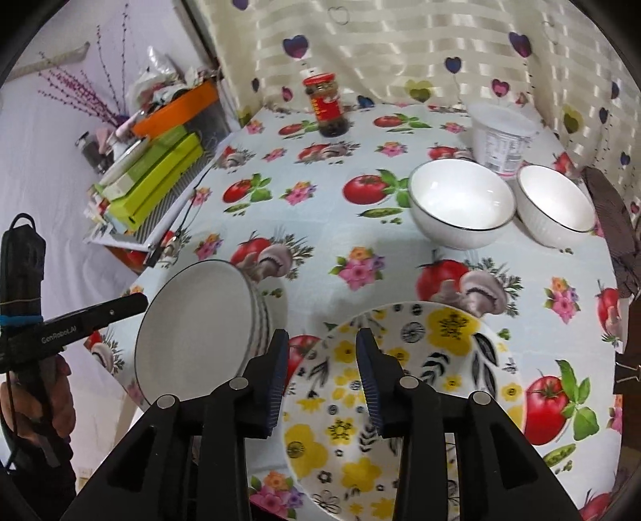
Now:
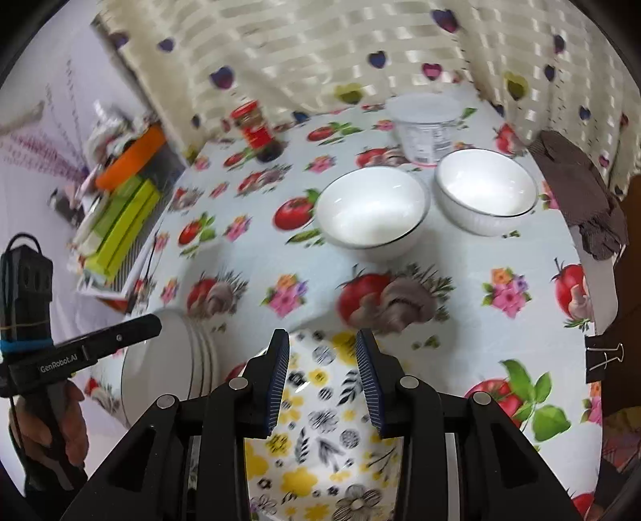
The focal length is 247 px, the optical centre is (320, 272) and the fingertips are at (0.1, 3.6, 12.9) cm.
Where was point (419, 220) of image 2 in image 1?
[509, 216]
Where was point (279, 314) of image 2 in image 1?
[350, 286]
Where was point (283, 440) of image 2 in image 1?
[347, 425]
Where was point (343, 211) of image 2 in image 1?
[436, 194]
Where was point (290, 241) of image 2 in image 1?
[363, 214]
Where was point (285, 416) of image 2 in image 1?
[353, 399]
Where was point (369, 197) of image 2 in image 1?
[462, 186]
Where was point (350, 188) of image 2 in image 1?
[444, 174]
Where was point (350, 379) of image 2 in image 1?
[432, 361]
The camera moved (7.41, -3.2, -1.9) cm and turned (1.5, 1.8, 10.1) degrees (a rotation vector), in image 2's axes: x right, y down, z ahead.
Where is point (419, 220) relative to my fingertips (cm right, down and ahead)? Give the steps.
Same point in image 1: (509, 216)
Lens distortion: too large to triangulate
Estimated depth ≈ 20.2 cm
Right of the camera ≈ 8.8 cm
Down from the camera ≈ -4.6 cm
Offset = (right, down, depth) - fingertips = (8.8, -4.6, 20.2) - (0.1, 3.6, 12.9) = (8.7, -8.2, 7.3) cm
Between the fingers? no
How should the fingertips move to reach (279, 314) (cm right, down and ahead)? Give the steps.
Same point in image 1: (350, 286)
Lens distortion: small
Without the rotation = (350, 286) rotated by (-1.5, -1.8, -10.1) degrees = (345, 288)
Disparity in x = 345 - 279 = 66 px
Pixels from centre = 345 - 320 = 25 px
Depth = (focal length · move right - pixels from centre · move ahead) / disparity = (247 · 7.41 - 25 · (-1.9)) / 66 = (1830.27 - (-47.5)) / 66 = 1877.77 / 66 = 28.5 cm
Right of the camera ≈ -4.8 cm
Down from the camera ≈ 5.0 cm
Offset = (right, down, depth) - fingertips = (-4.8, 5.0, 28.5) - (0.1, 3.6, 12.9) = (-4.9, 1.4, 15.6) cm
Between the fingers? no
